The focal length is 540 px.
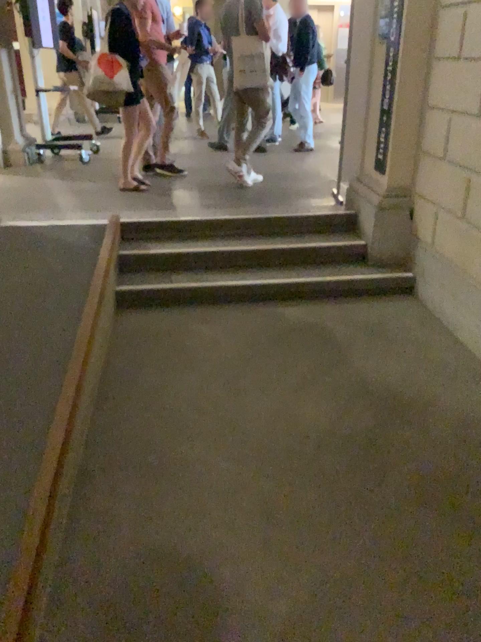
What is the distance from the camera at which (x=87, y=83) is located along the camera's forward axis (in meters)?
4.36

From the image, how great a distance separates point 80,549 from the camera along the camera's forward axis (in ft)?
5.95

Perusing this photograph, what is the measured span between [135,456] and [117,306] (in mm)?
1442

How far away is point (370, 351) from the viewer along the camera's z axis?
3.04m

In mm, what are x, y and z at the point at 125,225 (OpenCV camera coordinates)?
(-839, -648, 3953)

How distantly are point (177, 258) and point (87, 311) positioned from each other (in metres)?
1.17

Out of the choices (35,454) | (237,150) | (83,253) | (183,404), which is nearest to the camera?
(35,454)

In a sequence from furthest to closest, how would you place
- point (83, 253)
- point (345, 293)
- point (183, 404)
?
point (345, 293) → point (83, 253) → point (183, 404)

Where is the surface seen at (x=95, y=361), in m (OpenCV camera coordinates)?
(-0.72, 0.24, 2.69)

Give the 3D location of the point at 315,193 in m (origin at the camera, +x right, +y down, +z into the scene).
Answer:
(0.68, -1.07, 4.77)

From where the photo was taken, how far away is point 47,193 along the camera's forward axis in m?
4.69

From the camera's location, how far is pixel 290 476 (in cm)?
213

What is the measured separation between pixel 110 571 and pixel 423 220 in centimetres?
286

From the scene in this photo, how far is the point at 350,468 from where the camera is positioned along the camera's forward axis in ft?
7.11

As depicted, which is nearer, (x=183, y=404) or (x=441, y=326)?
(x=183, y=404)

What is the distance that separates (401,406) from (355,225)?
1888 millimetres

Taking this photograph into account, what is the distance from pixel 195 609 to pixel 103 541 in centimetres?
42

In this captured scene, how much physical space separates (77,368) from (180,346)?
79 cm

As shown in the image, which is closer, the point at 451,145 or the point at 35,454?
the point at 35,454

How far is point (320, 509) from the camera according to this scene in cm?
198

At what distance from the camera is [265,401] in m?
2.60

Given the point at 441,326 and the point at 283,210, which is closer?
the point at 441,326

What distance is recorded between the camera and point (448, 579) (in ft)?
5.64
